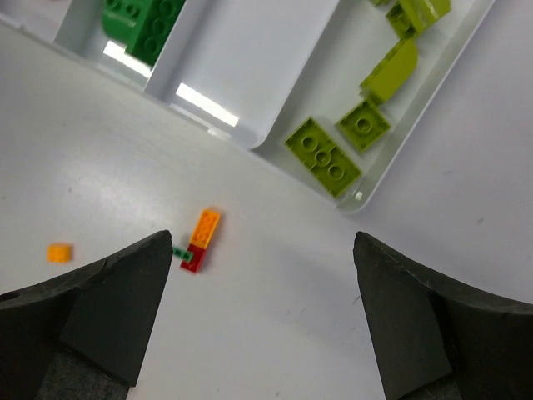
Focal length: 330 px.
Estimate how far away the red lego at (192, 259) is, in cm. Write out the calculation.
True size ≈ 2.2 cm
Endpoints: (188, 270), (198, 247)
Size in the image = sqrt((198 - 188)^2 + (270 - 247)^2) = 25 px
Depth = focal length * true size / size in the image = 330 * 2.2 / 25 = 29.0 cm
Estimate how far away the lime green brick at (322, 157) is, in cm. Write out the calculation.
True size ≈ 6.2 cm
Endpoints: (297, 130), (348, 185)
Size in the image = sqrt((348 - 297)^2 + (185 - 130)^2) = 75 px
Depth = focal length * true size / size in the image = 330 * 6.2 / 75 = 27.3 cm
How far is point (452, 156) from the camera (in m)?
0.290
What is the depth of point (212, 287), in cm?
30.9
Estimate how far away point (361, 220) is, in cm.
29.8
